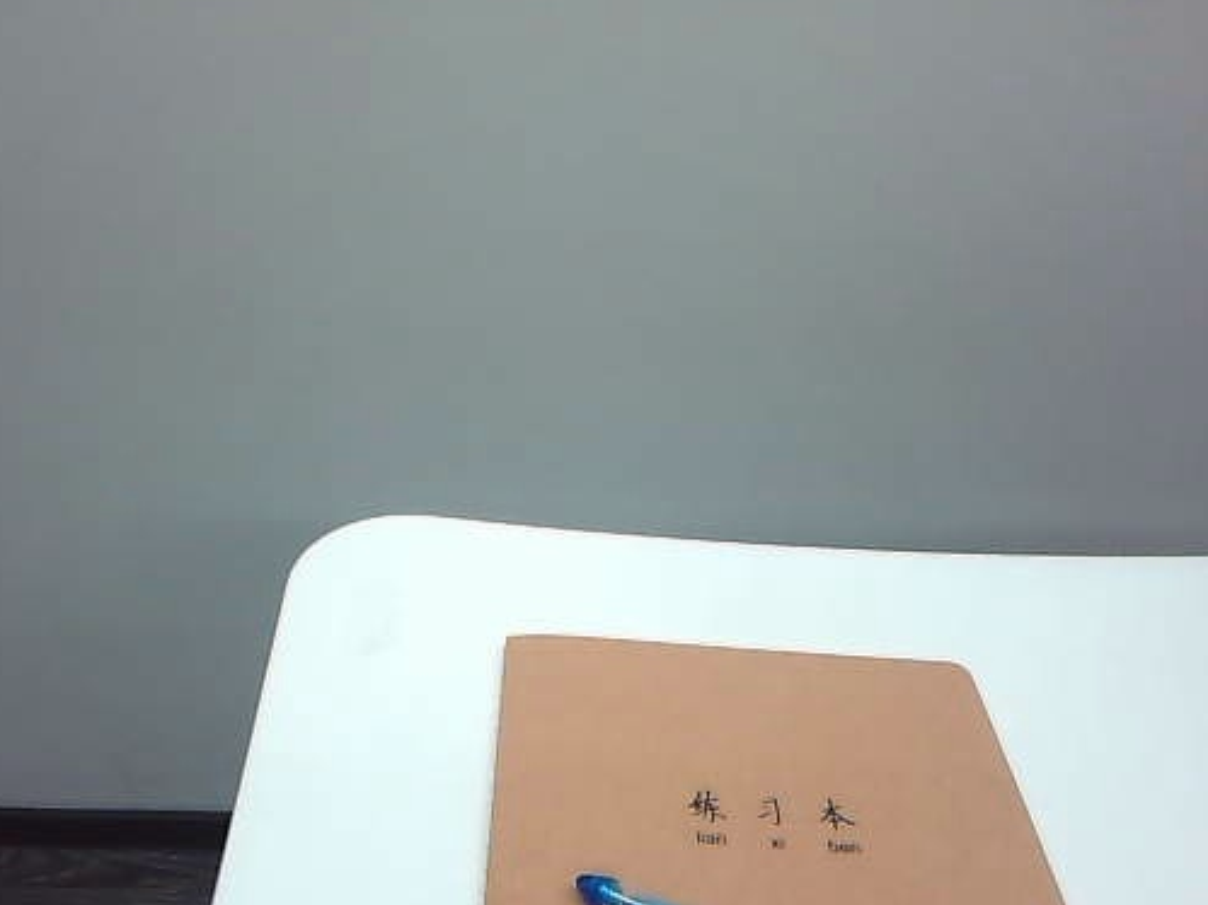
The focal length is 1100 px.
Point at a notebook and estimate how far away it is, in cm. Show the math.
Position in the image: (819, 799)
Edges: (490, 868), (1049, 868)
Apparent size = 1049 - 490 = 559 px
Real size ≈ 17.8 cm
Depth = focal length × real size / apparent size = 1100 × 17.8 / 559 = 35.0 cm
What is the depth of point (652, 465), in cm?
86.4
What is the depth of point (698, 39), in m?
0.675
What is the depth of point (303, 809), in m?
0.353
